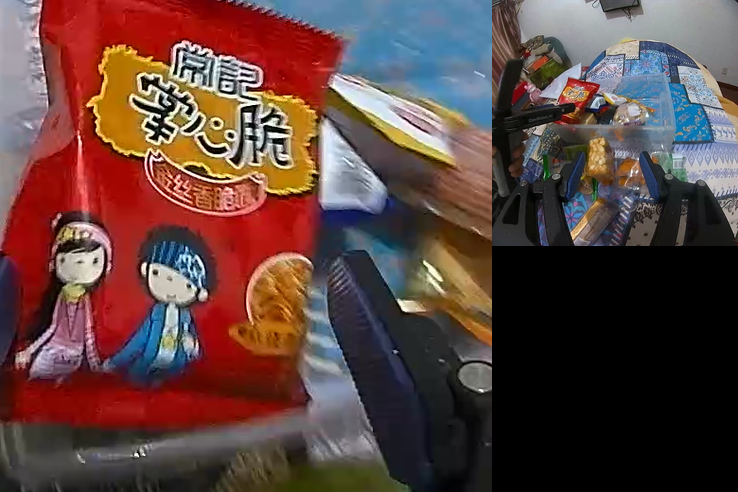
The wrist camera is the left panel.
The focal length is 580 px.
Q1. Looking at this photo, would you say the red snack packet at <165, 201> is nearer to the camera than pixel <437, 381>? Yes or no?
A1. No

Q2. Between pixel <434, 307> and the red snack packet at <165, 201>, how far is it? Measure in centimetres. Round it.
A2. 12 centimetres

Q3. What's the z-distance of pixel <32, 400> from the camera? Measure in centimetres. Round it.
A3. 12 centimetres

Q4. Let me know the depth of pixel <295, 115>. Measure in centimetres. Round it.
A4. 16 centimetres

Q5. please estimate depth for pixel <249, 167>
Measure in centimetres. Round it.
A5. 15 centimetres

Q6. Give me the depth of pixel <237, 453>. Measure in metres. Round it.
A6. 0.19 metres

